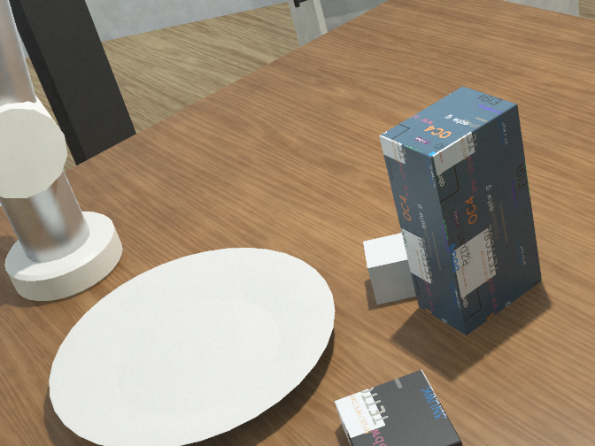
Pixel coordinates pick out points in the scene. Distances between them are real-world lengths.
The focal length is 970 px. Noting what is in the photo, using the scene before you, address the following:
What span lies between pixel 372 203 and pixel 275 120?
26.4 centimetres

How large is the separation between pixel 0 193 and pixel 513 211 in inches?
19.22

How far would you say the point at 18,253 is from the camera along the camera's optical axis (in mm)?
1050

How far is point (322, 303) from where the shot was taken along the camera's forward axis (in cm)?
87.1

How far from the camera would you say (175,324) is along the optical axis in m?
0.928

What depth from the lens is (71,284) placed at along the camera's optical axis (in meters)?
1.008

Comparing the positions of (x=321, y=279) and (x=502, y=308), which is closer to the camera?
(x=502, y=308)

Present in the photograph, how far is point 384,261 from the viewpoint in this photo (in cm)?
86.3

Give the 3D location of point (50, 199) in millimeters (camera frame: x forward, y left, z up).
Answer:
(988, 250, 24)

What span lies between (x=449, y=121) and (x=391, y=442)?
250 mm

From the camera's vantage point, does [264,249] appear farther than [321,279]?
Yes

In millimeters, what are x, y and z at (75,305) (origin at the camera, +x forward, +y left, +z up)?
(1003, 229, -85)

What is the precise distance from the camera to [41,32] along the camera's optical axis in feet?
6.748

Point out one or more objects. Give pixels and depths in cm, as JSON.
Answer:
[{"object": "plate", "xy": [192, 348], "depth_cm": 89.1}, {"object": "cube", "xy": [389, 268], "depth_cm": 86.2}, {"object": "box", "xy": [464, 206], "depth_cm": 76.3}]

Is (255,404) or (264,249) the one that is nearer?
(255,404)

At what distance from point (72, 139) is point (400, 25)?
3.536ft

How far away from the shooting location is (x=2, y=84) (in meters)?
0.918

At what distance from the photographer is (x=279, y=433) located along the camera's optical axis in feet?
2.560
